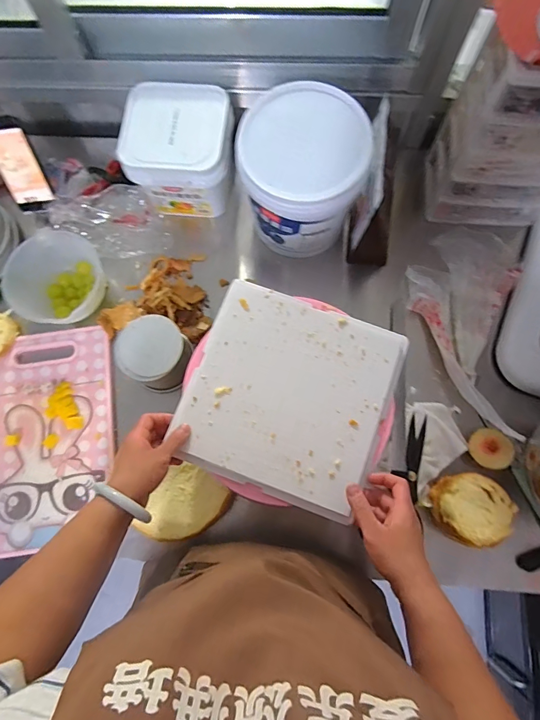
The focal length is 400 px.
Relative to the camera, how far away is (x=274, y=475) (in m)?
0.520

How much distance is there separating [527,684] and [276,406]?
3.495 ft

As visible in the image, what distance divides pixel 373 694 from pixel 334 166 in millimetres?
592

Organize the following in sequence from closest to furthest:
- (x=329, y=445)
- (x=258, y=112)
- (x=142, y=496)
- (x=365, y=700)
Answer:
(x=365, y=700) < (x=142, y=496) < (x=329, y=445) < (x=258, y=112)

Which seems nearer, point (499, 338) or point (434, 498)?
point (434, 498)

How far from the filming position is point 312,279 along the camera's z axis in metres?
0.896

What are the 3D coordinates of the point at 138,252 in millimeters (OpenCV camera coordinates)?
(-242, -198, 736)

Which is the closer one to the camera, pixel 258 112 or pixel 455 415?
pixel 258 112

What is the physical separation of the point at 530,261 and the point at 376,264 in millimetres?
264

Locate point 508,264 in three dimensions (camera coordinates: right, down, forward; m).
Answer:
(0.432, -0.173, 0.723)

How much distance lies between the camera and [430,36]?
60.5cm

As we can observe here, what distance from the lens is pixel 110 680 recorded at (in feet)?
0.833

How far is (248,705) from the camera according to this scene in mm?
263

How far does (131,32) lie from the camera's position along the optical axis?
2.171 ft

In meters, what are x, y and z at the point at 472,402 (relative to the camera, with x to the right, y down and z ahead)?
(0.336, 0.070, 0.663)

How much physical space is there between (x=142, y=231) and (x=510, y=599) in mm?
1343

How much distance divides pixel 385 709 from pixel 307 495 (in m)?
0.261

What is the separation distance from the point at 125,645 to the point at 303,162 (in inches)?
23.39

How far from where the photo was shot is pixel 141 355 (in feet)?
1.991

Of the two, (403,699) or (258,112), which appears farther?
(258,112)

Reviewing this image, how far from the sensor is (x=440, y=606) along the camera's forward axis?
39.1 centimetres

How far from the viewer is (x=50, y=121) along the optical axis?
778 millimetres

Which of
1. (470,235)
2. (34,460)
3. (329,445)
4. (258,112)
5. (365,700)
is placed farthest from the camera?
(470,235)
